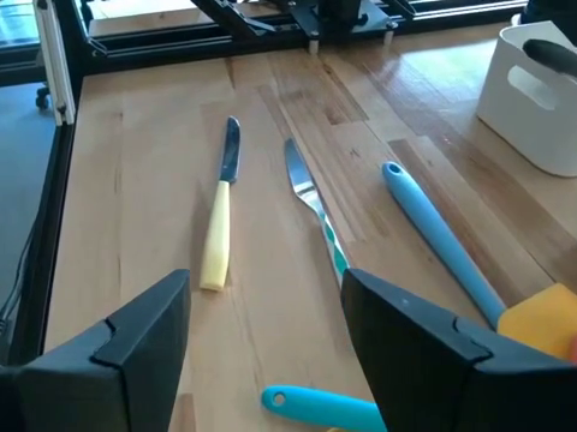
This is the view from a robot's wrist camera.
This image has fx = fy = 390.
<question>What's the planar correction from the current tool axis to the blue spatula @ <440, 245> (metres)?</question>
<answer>0.144 to the right, then 0.069 down</answer>
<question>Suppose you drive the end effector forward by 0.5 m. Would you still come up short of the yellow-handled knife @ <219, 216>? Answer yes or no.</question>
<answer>no</answer>
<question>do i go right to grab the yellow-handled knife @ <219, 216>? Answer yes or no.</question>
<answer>no</answer>
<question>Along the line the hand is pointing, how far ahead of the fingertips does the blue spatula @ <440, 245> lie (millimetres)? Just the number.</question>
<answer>172</answer>
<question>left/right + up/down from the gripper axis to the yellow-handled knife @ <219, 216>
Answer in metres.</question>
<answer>0.025 to the left, then 0.058 down</answer>
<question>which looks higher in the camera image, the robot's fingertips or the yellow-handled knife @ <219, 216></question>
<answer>the yellow-handled knife @ <219, 216></answer>
